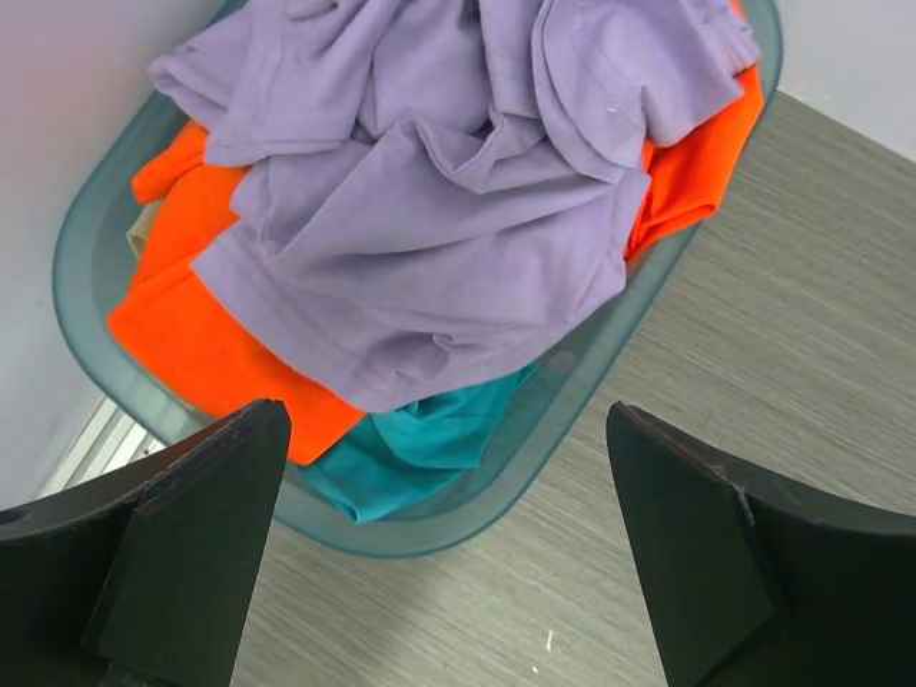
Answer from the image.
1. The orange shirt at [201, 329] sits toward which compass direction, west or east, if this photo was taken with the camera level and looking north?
west
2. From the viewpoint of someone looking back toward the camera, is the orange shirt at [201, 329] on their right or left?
right
